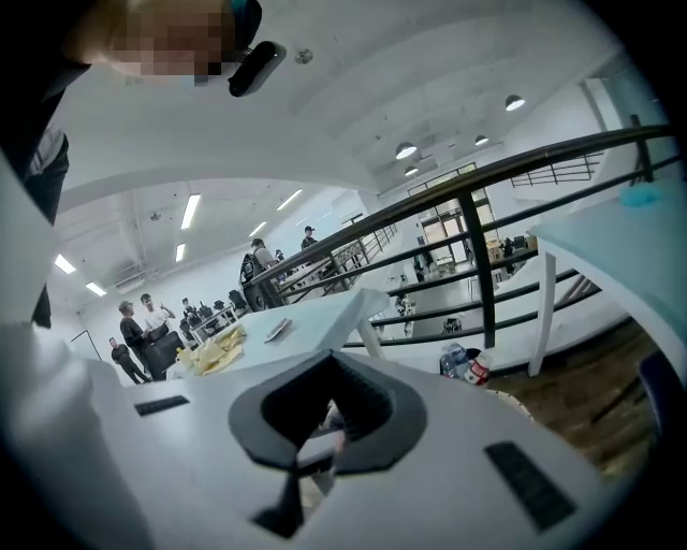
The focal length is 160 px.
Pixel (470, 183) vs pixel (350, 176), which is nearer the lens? pixel (470, 183)
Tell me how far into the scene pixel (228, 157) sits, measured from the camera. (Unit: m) 1.2 m
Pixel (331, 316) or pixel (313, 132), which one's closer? pixel (331, 316)
